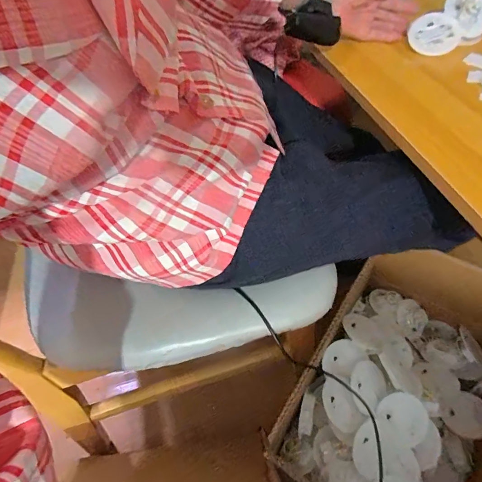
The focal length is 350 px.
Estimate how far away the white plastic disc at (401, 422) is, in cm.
45.1
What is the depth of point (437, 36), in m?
0.488
